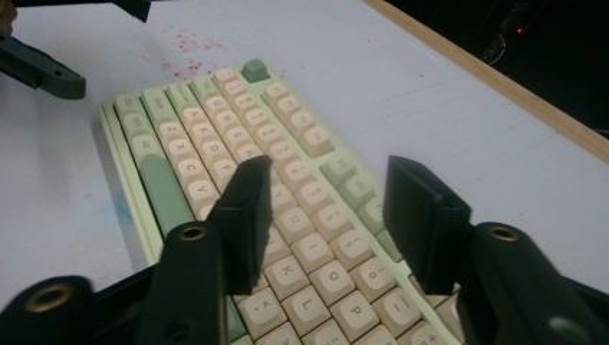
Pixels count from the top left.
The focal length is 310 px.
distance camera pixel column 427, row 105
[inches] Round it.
Approx. 13 inches.
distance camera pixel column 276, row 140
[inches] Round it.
Approx. 8 inches.
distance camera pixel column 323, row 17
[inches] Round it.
Approx. 17 inches.
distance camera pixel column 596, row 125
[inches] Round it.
Approx. 52 inches.
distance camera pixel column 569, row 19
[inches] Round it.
Approx. 55 inches.
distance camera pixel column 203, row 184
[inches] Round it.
Approx. 7 inches.
